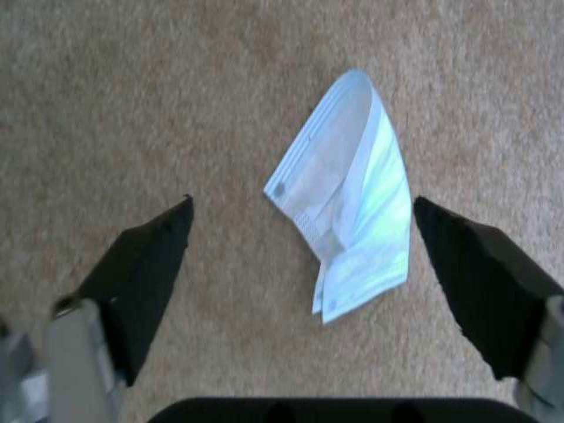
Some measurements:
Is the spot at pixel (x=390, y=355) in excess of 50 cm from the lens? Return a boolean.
False
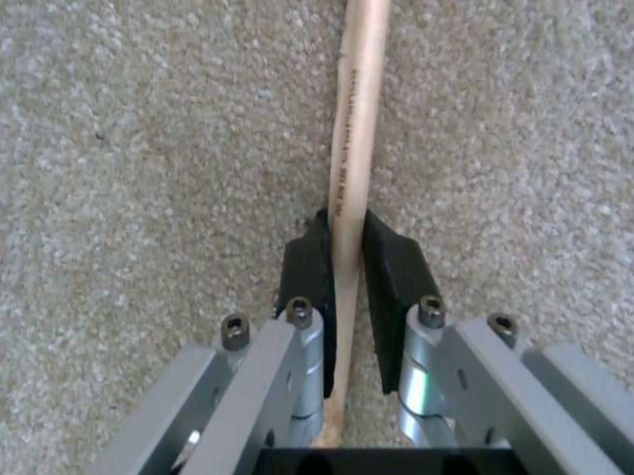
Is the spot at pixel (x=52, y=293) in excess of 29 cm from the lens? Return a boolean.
False
